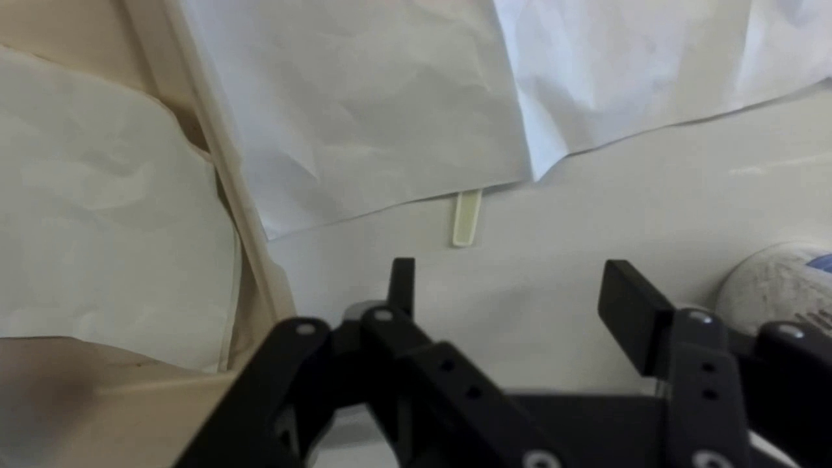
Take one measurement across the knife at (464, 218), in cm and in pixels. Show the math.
Physical size ≈ 2.6 cm
Opposite edges: (461, 247), (469, 190)
Apparent size = √((469 - 461)² + (247 - 190)²) = 58 px
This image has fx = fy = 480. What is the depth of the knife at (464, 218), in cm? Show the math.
Distance from the camera = focal length × physical size / apparent size = 480 × 2.6 / 58 = 21.5 cm
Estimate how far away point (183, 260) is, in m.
0.205
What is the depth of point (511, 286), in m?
0.222
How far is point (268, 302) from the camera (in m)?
0.175
